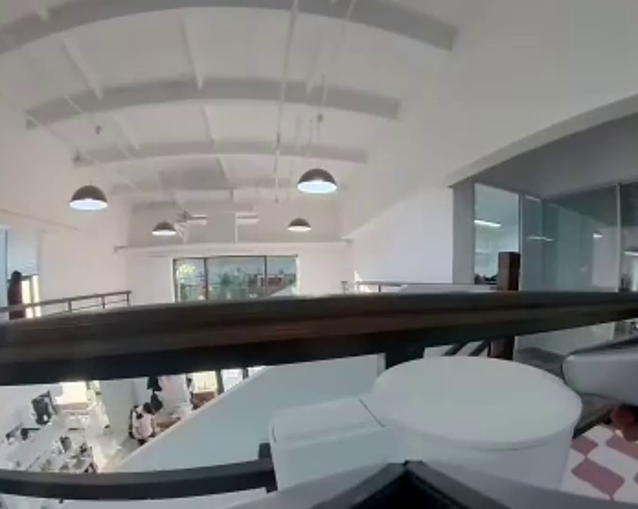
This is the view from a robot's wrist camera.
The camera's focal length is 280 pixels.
Find the distance between the point at (280, 397) and the camera. Answer in metres.
Answer: 1.77 metres
Give an estimate of the distance between the kettle at pixel (477, 421) and the point at (383, 144). Answer in metres.
Answer: 5.11 metres
Depth reading at the kettle at pixel (477, 421)? Answer in metres.
Answer: 0.10 metres
When you look at this picture and think about how far things are from the camera, which would you say is nearer, the point at (383, 144) or the point at (631, 421)?
Answer: the point at (631, 421)
From this vantage point, how far off is the point at (320, 373)? Answer in metres.
Answer: 1.80 metres
Depth of the point at (274, 78) from the viewer? Answer in metres.
Answer: 3.82 metres
Which is farther from the spot the photo was taken from, the point at (223, 101) or the point at (596, 460)?
Answer: the point at (223, 101)
